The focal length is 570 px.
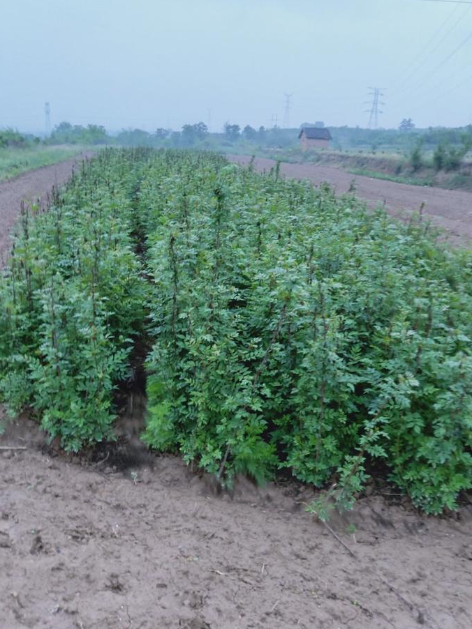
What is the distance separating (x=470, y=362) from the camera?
3.83 meters

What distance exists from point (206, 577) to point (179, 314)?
6.56ft

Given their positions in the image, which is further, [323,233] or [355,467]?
[323,233]

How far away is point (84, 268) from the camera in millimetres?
5284

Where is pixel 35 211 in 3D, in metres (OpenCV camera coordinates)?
(-2.41, -1.24, 6.84)

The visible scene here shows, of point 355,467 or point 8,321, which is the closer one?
point 355,467

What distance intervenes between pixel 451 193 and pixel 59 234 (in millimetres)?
23791

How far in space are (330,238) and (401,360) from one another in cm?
203

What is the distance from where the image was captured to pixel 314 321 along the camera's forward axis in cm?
424

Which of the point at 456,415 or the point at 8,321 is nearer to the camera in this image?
the point at 456,415

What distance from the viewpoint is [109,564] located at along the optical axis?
359cm

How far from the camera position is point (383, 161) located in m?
40.1

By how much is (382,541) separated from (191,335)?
6.92 ft

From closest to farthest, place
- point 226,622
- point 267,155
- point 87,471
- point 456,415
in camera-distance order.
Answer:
point 226,622 → point 456,415 → point 87,471 → point 267,155

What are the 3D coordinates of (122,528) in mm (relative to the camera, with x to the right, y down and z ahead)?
(-786, 1487, 4008)

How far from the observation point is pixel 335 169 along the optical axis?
4420 centimetres

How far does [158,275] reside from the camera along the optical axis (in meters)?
4.96

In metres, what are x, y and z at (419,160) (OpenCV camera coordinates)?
(11.50, -9.63, 34.97)

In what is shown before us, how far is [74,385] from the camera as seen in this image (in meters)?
4.74

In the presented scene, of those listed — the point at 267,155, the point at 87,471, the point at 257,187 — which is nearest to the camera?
the point at 87,471

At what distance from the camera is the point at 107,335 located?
465 cm

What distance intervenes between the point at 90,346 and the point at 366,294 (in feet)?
7.69

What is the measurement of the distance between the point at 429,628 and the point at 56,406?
3.12 m
